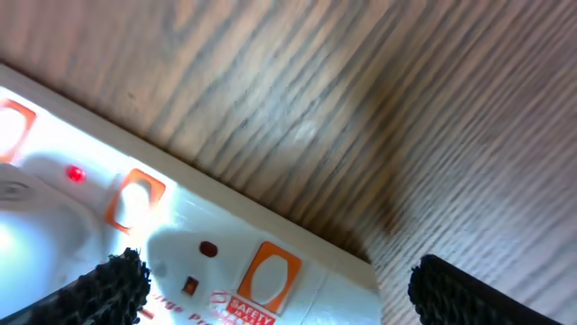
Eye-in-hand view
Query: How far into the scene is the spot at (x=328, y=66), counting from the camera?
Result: About 10.5 cm
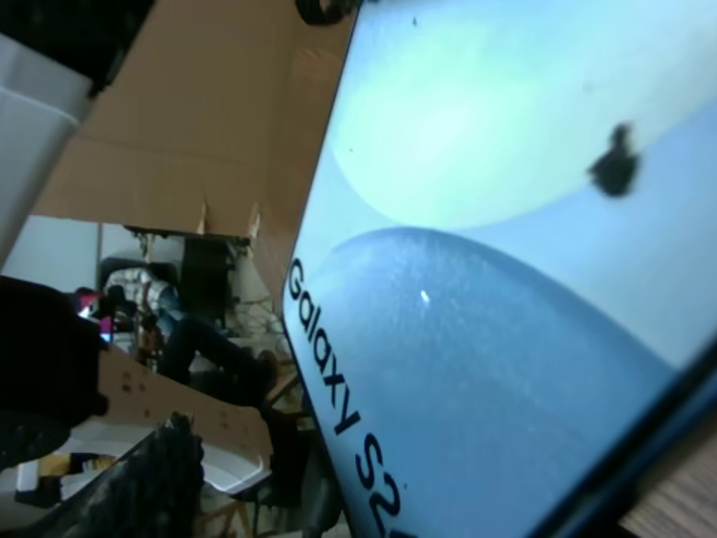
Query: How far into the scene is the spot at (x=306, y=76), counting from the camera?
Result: About 77.2 cm
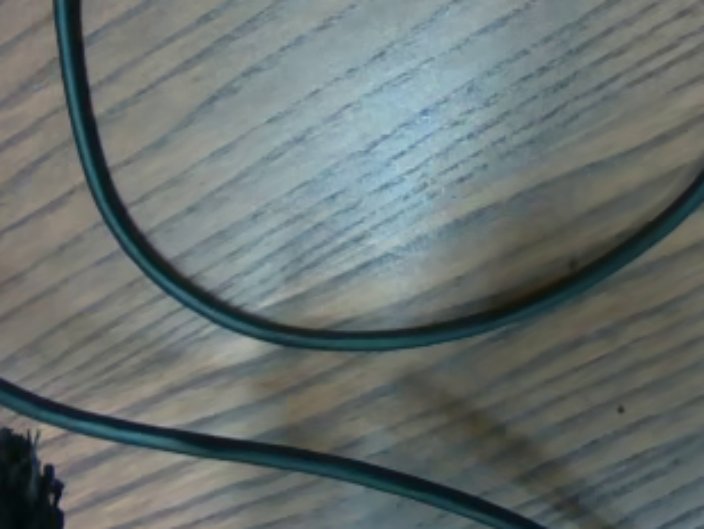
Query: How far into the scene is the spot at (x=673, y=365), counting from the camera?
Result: About 16.7 cm
